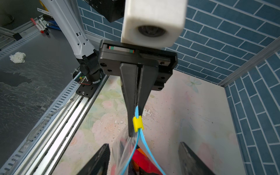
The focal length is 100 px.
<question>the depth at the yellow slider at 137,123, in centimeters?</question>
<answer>Close to 9.5 cm.</answer>
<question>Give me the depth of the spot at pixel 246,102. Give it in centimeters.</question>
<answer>I'd say 52.3 cm.</answer>
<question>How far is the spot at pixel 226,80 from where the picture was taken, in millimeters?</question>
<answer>It's about 662 mm away.</answer>
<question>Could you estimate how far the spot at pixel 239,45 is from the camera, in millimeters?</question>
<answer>That's 499 mm.</answer>
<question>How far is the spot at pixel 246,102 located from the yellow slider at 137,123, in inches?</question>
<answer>approx 27.7 in</answer>
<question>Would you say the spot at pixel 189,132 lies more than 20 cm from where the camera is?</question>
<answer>yep</answer>
